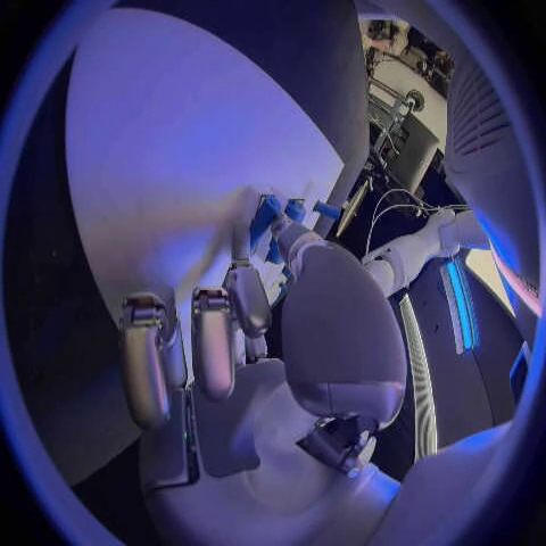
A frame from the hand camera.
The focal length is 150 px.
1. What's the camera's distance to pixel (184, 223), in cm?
~8.6 centimetres
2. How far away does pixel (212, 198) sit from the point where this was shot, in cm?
~9.2 centimetres
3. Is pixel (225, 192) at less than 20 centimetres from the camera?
yes
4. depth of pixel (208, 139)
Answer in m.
~0.067 metres
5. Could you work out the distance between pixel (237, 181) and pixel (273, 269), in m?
~0.179 metres
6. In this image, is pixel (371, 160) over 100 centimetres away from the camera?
no
